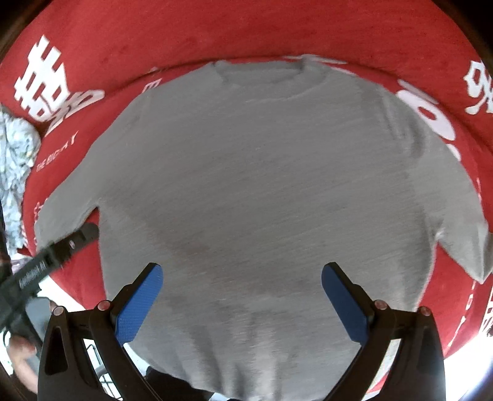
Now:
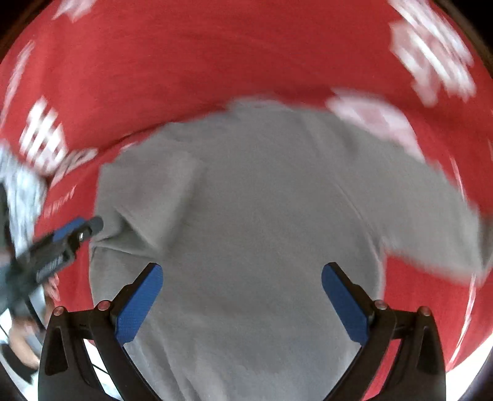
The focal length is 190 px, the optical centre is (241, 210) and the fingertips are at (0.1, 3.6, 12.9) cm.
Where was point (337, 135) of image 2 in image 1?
[409, 127]
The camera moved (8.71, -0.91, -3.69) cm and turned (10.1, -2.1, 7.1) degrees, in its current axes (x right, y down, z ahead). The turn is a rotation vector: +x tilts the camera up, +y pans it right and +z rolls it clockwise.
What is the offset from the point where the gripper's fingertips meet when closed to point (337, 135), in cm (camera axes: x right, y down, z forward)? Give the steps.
In image 1: (409, 127)
Lens distortion: too large to triangulate
Estimated depth ≈ 20.2 cm
Right of the camera ≈ 12.0 cm
Down from the camera ≈ -9.3 cm
Offset = (right, down, depth) - fingertips = (12.0, -9.3, 20.2) - (0.1, 3.6, 12.9) = (11.9, -12.9, 7.3) cm
Is that point where the fingertips would close? no
